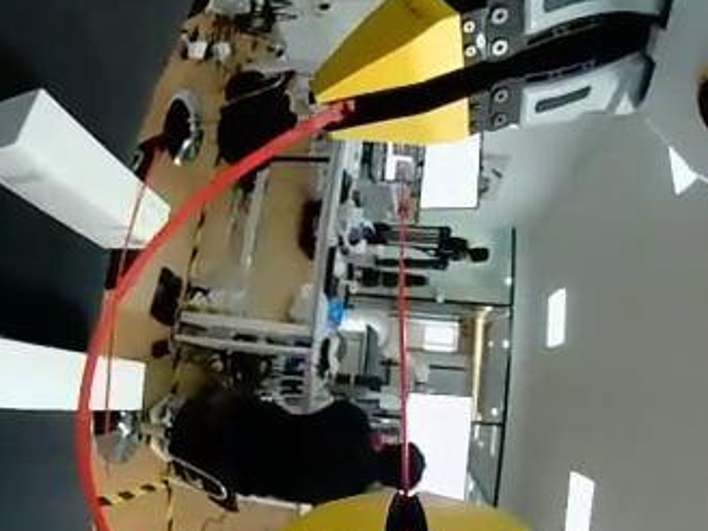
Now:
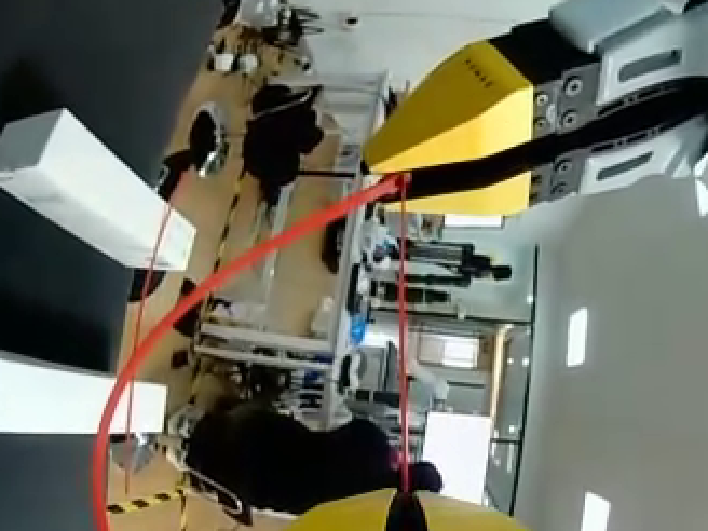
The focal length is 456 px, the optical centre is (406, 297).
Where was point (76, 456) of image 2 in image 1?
[58, 438]
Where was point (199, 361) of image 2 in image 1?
[180, 350]
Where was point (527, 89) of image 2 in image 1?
[454, 17]
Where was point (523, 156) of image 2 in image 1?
[458, 83]
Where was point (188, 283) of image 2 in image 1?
[166, 272]
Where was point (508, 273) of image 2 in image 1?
[485, 255]
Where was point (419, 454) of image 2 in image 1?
[402, 436]
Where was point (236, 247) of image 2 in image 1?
[213, 235]
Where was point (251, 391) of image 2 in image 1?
[232, 379]
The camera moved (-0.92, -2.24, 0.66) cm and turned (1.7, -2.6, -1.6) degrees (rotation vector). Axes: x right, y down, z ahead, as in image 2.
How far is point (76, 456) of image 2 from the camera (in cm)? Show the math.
Match in image 1: (58, 438)
Lens distortion: too large to triangulate
Depth by eye ≈ 45.6 cm
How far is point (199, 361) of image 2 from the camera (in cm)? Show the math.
Match in image 1: (180, 350)
Lens distortion: too large to triangulate
Depth by eye ≈ 211.5 cm
